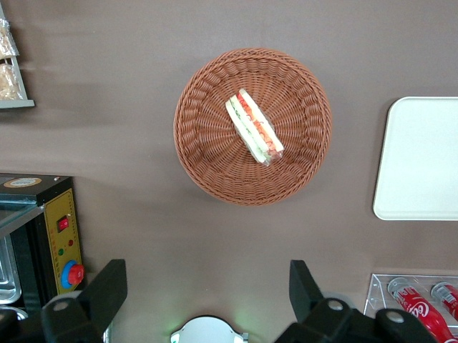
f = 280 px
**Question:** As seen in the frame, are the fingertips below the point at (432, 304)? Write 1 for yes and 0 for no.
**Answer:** 0

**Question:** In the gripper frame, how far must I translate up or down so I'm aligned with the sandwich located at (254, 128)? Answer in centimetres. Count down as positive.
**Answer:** -7.9

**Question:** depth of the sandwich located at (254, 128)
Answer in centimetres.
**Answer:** 47.0

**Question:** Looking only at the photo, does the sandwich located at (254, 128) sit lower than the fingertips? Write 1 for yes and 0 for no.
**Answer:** 0

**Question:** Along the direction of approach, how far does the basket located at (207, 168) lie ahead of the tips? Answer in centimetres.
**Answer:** 41.4

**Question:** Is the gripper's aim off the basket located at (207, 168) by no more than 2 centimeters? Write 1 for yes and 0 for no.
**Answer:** 0

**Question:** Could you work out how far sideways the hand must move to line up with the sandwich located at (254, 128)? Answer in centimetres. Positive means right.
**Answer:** 5.4

